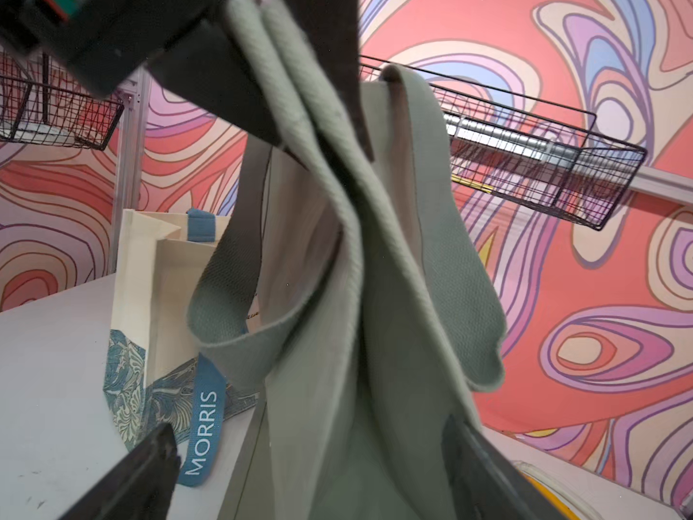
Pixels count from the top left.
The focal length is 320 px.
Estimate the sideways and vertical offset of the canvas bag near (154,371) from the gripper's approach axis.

left: 0.177 m, down: 0.170 m

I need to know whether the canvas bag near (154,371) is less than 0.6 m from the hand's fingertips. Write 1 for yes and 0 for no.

1

